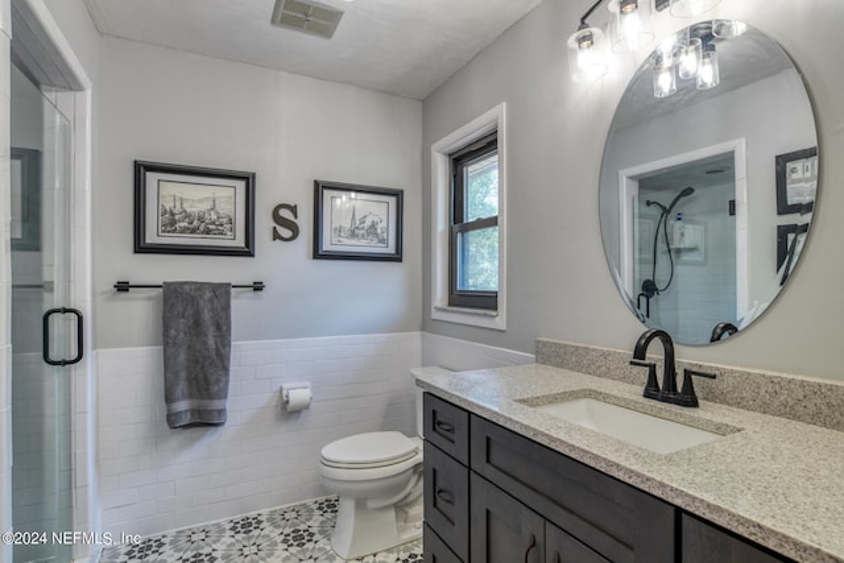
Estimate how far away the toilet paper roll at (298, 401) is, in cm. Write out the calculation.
Edge pixels: (286, 399), (311, 399)
Actual size ~ 13.7 cm
Apparent size = 311 - 286 = 25 px
Focal length ~ 430 px
Distance = focal length * actual size / apparent size = 430 * 13.7 / 25 = 235.6 cm
